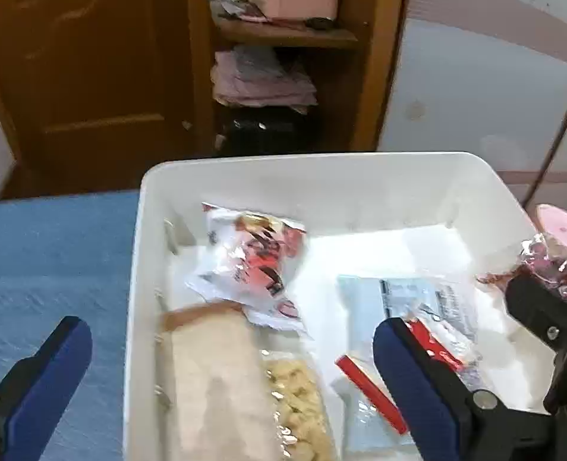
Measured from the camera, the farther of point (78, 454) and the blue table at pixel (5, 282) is the blue table at pixel (5, 282).
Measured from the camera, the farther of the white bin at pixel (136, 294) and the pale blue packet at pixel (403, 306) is the pale blue packet.
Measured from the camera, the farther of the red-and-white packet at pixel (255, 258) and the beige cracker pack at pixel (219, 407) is the red-and-white packet.
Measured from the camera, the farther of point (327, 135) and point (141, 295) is point (327, 135).
